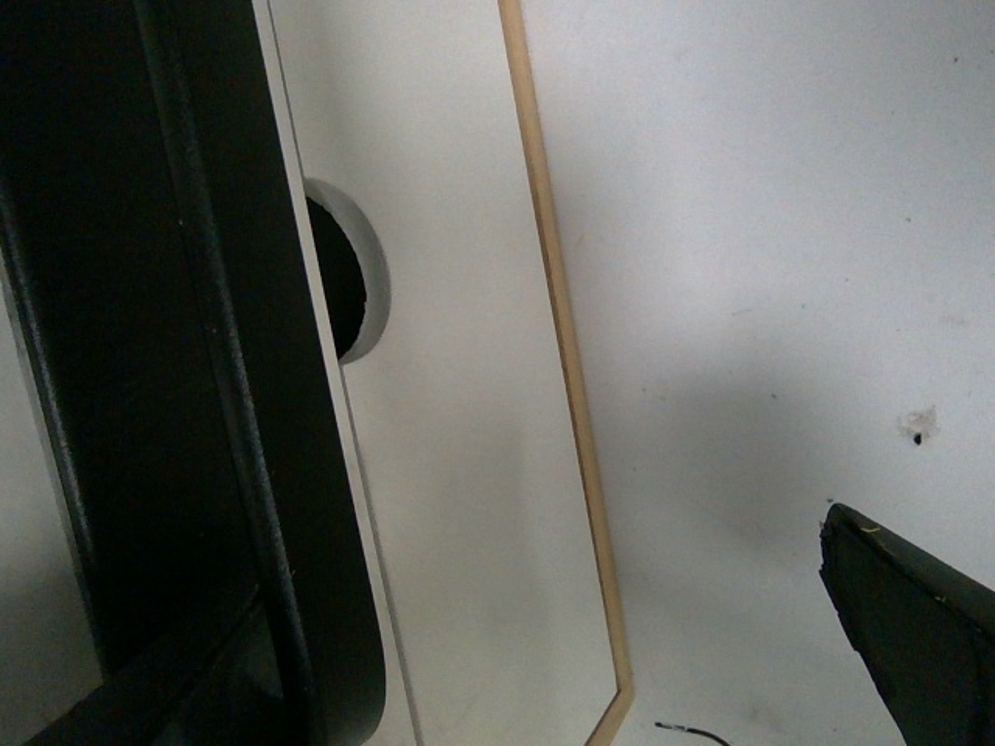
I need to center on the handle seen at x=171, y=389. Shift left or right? Left.
